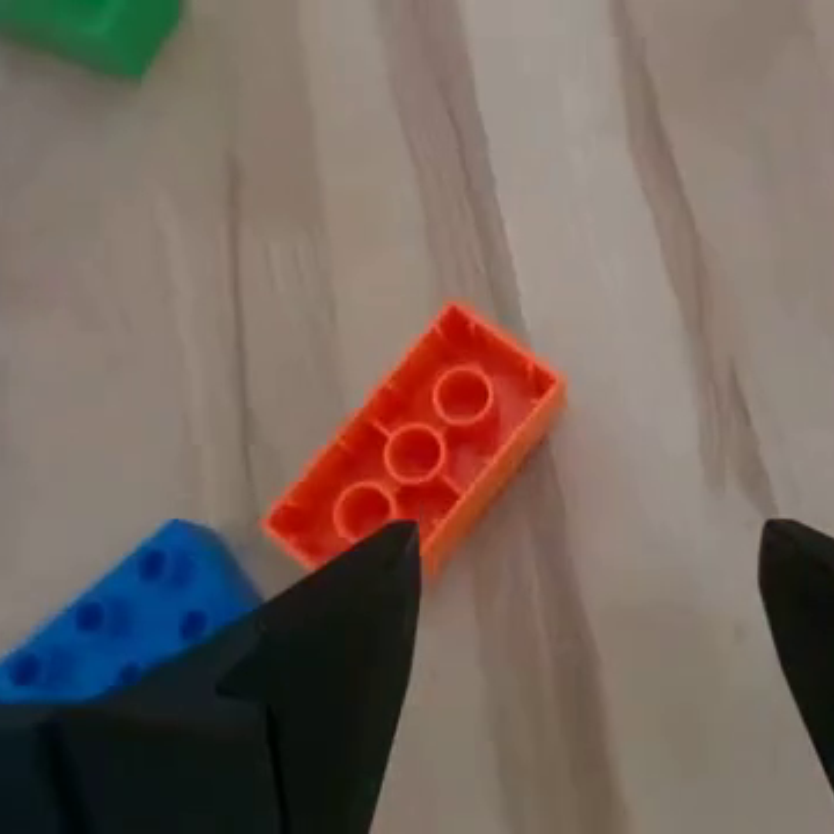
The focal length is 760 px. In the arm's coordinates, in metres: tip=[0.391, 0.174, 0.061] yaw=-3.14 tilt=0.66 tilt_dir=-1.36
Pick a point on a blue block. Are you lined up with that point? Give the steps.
Blue block: pixel (119, 615)
Where the gripper would land if lowered straight down: (609, 582)
Error right in the picture ≈ -0.098 m
Error up in the picture ≈ -0.009 m
Picture right, in the arm's axes = (cos(yaw), sin(yaw)) = (cos(-3.14), sin(-3.14)) = (-1.000, -0.002)
Picture up, in the arm's axes = (-sin(yaw), cos(yaw)) = (0.002, -1.000)
Move = error right · picture right + error up · picture up = -0.098 · (-1.000, -0.002) + (-0.009) · (0.002, -1.000) = (0.098, 0.009) m
Goal = tip + move = (0.391, 0.174) + (0.098, 0.009) = (0.489, 0.183) m
Length of the move = √(0.098² + 0.009²) = 0.098 m
Lined up (within 0.02 m)? 0.098 ≥ 0.02, so no
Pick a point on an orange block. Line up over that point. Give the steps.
Orange block: pixel (415, 436)
Where the gripper would land if lowered straight down: (609, 582)
Error right in the picture ≈ -0.038 m
Error up in the picture ≈ 0.028 m
Picture right, in the arm's axes = (cos(yaw), sin(yaw)) = (cos(-3.14), sin(-3.14)) = (-1.000, -0.002)
Picture up, in the arm's axes = (-sin(yaw), cos(yaw)) = (0.002, -1.000)
Move = error right · picture right + error up · picture up = -0.038 · (-1.000, -0.002) + 0.028 · (0.002, -1.000) = (0.038, -0.028) m
Goal = tip + move = (0.391, 0.174) + (0.038, -0.028) = (0.429, 0.146) m
Length of the move = √(0.038² + (-0.028)²) = 0.047 m
Already lined up (within 0.02 m)? 0.047 ≥ 0.02, so no
